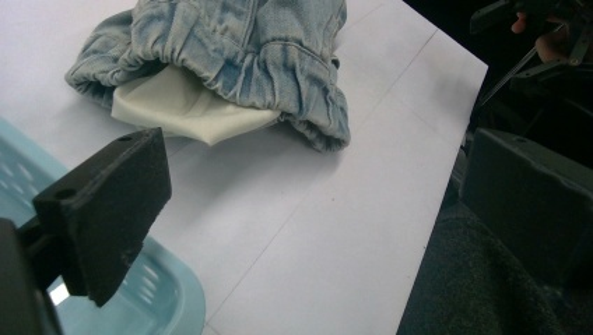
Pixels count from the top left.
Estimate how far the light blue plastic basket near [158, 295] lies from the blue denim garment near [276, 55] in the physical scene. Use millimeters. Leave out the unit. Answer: 149
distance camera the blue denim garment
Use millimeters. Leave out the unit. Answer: 192
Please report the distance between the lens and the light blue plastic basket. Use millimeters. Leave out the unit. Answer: 129
